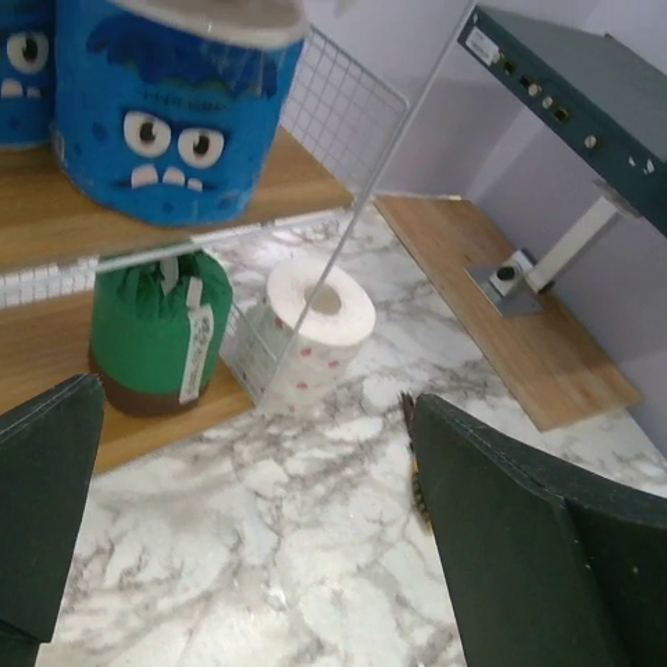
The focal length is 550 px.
What is the lateral distance, with direction, from the gripper tips to the green roll at x=161, y=313, in m? Roughly is fine.
0.08 m left to line up with the green roll at x=161, y=313.
Project the fingertip-to-top white roll at x=253, y=24 vector onto the approach axis: how long is it, in m? Roughly is fine.
0.16 m ahead.
Does the hand's line of travel pass the top white roll at x=253, y=24 at a distance of 0.021 m or less?
no
Estimate the distance between the camera and the green roll at x=161, y=313. Measure in m. Roughly is fine.
Somewhere near 0.41 m.
